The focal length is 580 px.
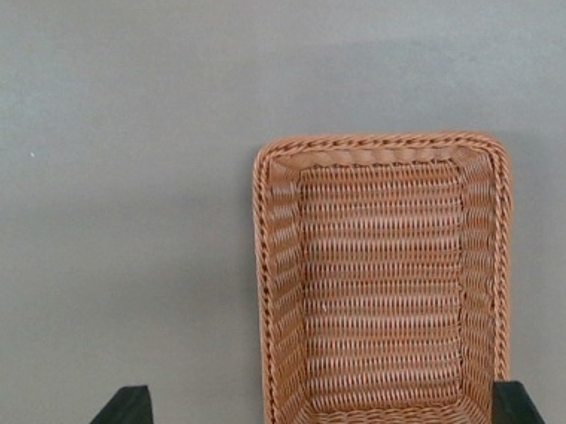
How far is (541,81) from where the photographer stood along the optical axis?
1.787 feet

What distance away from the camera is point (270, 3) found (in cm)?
57.4

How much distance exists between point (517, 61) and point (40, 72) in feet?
1.603

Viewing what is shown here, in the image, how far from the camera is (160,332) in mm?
656

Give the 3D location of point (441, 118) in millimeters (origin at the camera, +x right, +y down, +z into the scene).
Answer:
(161, -95, 568)

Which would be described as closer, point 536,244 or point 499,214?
point 499,214

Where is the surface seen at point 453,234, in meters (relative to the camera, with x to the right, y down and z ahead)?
(0.176, 0.023, 0.582)

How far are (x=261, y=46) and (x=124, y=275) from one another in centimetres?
28.6

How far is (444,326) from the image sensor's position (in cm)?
60.2

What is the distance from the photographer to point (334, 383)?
2.086ft

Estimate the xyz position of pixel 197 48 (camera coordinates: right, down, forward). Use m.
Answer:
(-0.086, -0.167, 0.595)

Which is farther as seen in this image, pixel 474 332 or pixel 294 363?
pixel 294 363

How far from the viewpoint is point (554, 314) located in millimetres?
585

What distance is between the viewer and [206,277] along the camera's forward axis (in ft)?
2.089

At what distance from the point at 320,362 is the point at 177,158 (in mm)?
266

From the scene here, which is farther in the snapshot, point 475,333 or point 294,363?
point 294,363

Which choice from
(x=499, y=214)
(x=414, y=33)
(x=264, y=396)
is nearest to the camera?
(x=499, y=214)

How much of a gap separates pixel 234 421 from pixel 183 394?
0.208 ft

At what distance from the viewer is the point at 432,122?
57.0 cm

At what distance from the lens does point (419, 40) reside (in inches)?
21.94

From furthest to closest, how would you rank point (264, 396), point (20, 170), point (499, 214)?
point (20, 170) → point (264, 396) → point (499, 214)

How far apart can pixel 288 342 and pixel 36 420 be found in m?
0.310

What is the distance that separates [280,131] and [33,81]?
263 millimetres
